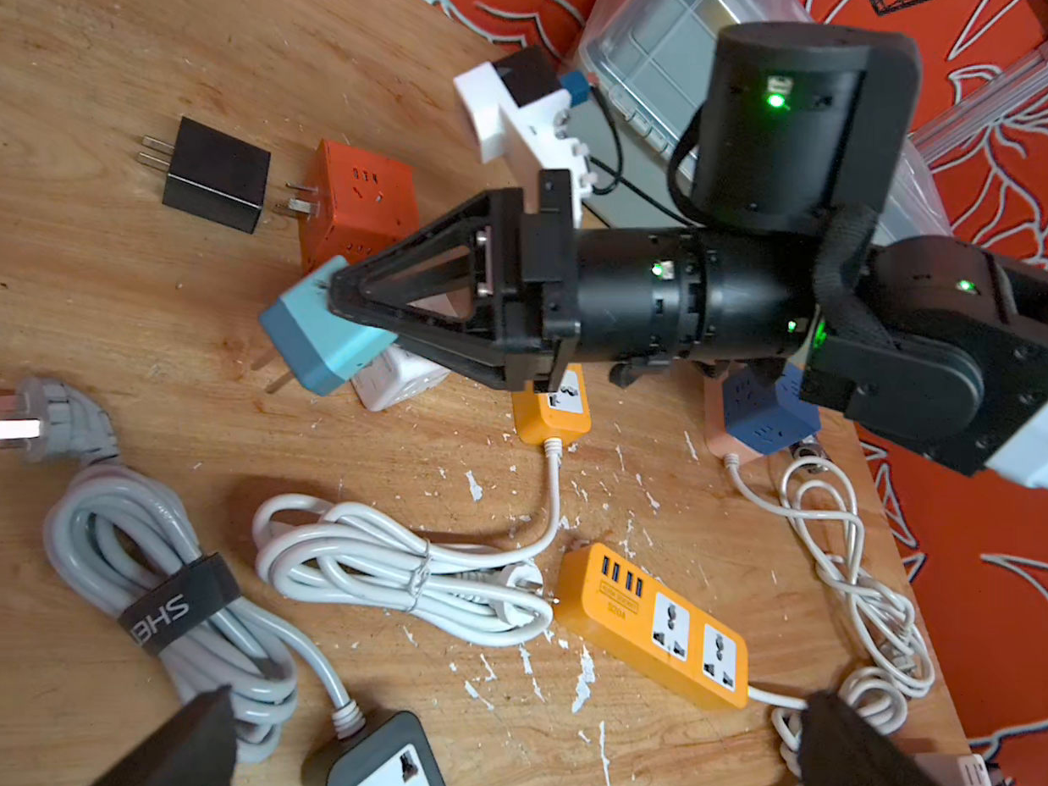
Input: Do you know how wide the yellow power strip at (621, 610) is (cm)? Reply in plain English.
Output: To grasp the yellow power strip at (621, 610), the gripper must open about 5.7 centimetres.
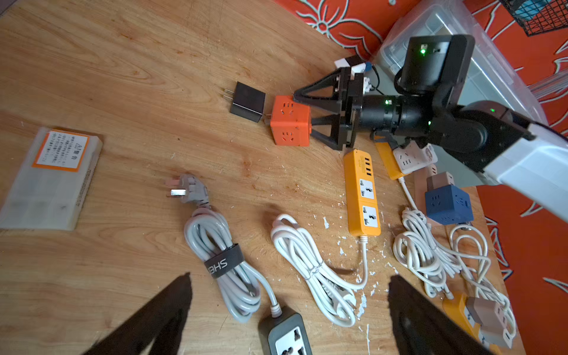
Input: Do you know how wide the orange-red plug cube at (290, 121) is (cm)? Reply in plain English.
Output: To grasp the orange-red plug cube at (290, 121), the gripper must open about 6.4 centimetres.
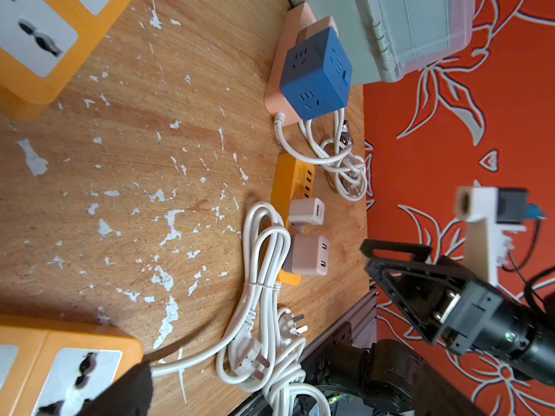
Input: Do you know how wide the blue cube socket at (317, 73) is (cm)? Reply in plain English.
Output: To grasp the blue cube socket at (317, 73), the gripper must open about 8.4 centimetres.
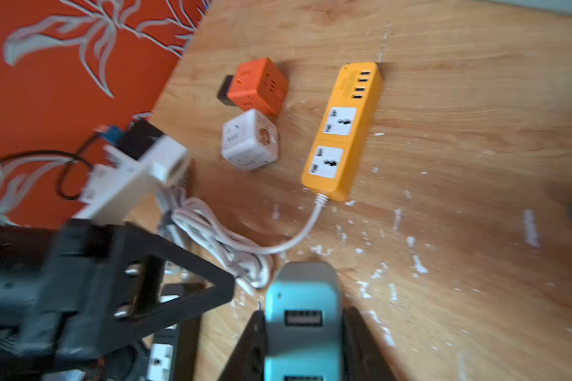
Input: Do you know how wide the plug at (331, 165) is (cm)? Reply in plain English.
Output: To grasp the plug at (331, 165), the gripper must open about 5.7 centimetres.
